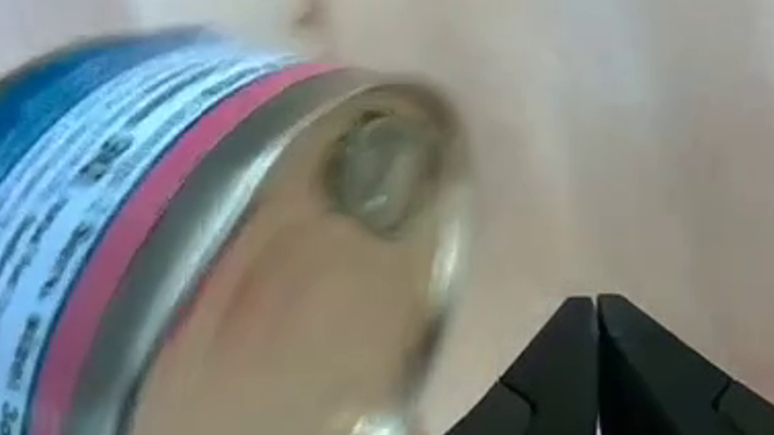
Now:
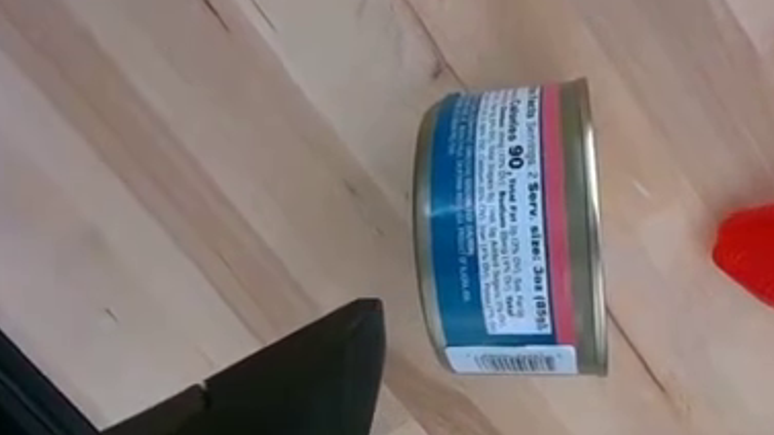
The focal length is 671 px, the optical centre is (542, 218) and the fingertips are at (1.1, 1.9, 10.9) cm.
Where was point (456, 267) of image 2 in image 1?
out of view
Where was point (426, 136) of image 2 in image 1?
[31, 67]
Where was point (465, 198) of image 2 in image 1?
out of view
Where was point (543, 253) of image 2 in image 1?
[27, 380]
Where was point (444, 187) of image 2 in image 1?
out of view
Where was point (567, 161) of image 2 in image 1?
[178, 203]
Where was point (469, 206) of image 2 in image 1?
out of view
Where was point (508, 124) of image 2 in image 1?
[159, 93]
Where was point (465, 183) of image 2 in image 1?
out of view
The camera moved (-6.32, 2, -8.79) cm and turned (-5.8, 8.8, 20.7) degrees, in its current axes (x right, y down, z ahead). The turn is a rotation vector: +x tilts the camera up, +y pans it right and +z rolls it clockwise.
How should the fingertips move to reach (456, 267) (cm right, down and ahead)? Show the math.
In image 1: out of view, so can't triangulate
Depth ≈ 15.9 cm
Right of the camera = (x − centre x) × depth ÷ focal length = (456 − 542) × 15.9 ÷ 671 = -2.0 cm
Down from the camera = (y − centre y) × depth ÷ focal length = (267 − 218) × 15.9 ÷ 671 = 1.2 cm
From the fingertips = (right, down, depth) − fingertips = (-2.0, 1.2, 15.9) − (1.1, 1.9, 10.9) = (-3.1, -0.7, 5.0) cm
Would the fingertips close on that exact spot? no
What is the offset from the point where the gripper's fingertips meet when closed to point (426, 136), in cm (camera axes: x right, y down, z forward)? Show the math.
In image 1: (31, 67)
Lens distortion: small
With the camera's turn undone = (31, 67) rotated by (5.8, -8.8, -20.7) degrees = (-202, 212)
Parallax in x = -202 − 426 = -628 px
Pixels from centre = -202 − 542 = -744 px
Depth = (focal length × move right − pixels from centre × move ahead) ÷ parallax = (671 × (-6.32) − (-744) × (-8.79)) ÷ (-628) = (-4240.72 − 6539.76) ÷ (-628) = -10780.48 ÷ (-628) = 17.2 cm
Right of the camera = (x − centre x) × depth ÷ focal length = (426 − 542) × 17.2 ÷ 671 = -3.0 cm
Down from the camera = (y − centre y) × depth ÷ focal length = (136 − 218) × 17.2 ÷ 671 = -2.1 cm
From the fingertips = (right, down, depth) − fingertips = (-3.0, -2.1, 17.2) − (1.1, 1.9, 10.9) = (-4.1, -4.0, 6.3) cm
Would the fingertips close on that exact spot? no
